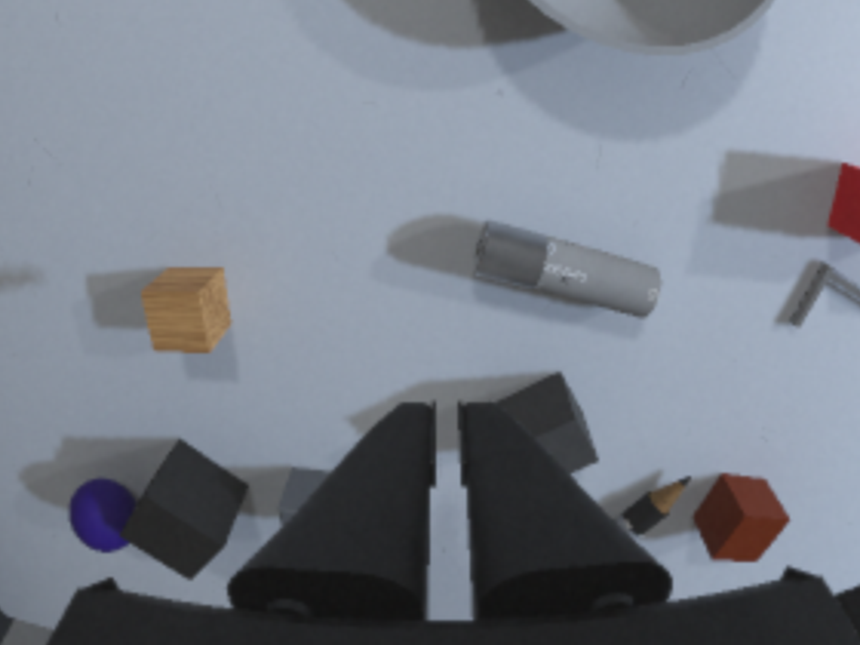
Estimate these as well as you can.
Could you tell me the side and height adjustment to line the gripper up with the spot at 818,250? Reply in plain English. Correction is 16.9 cm right and 0.6 cm up.
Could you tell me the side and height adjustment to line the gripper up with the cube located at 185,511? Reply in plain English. Correction is 12.2 cm left and 11.0 cm down.
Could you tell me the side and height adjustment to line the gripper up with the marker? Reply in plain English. Correction is 10.3 cm right and 13.0 cm down.
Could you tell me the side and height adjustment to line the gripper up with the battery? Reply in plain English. Correction is 4.3 cm right and 0.1 cm up.
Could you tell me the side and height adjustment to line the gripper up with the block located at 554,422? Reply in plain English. Correction is 4.2 cm right and 5.9 cm down.
